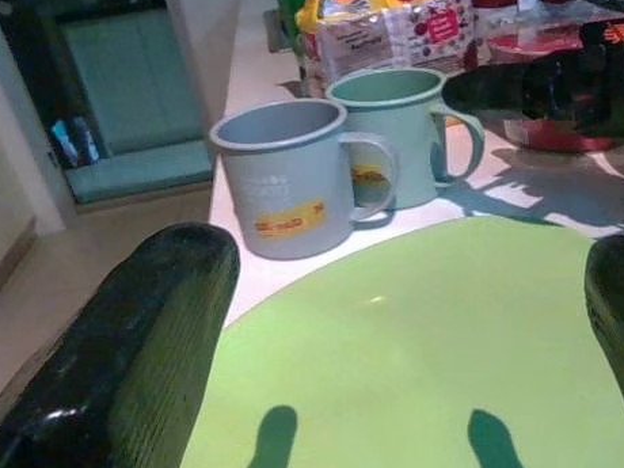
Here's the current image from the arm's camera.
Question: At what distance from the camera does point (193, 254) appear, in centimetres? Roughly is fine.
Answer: 9 cm

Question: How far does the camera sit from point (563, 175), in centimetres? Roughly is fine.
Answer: 38 cm

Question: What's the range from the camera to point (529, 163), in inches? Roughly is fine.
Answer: 16 in

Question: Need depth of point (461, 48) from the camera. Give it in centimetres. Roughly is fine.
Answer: 46 cm

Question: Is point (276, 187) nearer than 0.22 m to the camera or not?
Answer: no

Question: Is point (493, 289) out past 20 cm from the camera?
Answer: yes

